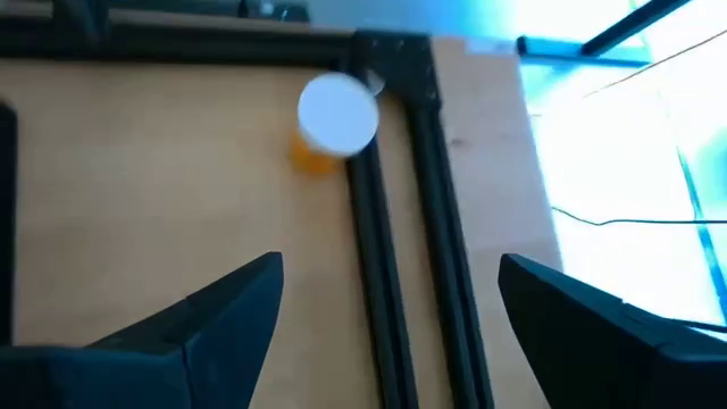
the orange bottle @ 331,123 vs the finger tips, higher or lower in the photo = Higher
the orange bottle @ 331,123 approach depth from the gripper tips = 0.104 m
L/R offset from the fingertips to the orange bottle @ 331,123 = Left: 0.027 m
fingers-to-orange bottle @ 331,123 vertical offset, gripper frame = Up: 0.026 m
